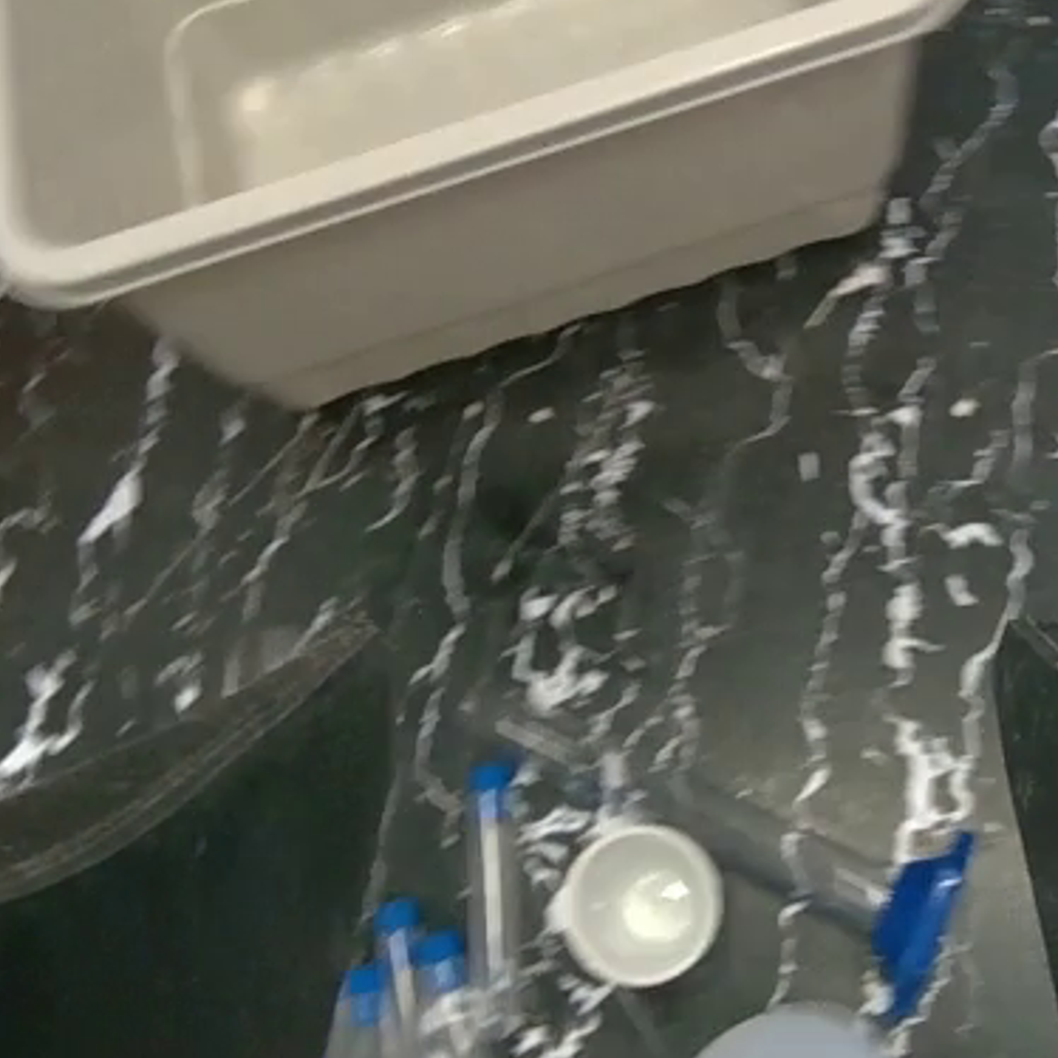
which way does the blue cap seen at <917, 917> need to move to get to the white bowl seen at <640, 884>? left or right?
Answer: left
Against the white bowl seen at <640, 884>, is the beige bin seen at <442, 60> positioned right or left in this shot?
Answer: left
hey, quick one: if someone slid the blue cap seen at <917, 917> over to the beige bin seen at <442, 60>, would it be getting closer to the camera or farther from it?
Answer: farther
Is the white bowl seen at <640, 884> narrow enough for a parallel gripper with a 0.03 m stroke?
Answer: No.
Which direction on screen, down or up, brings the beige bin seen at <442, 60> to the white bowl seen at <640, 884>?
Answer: down
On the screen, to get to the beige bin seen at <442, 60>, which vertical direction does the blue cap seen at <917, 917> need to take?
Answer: up
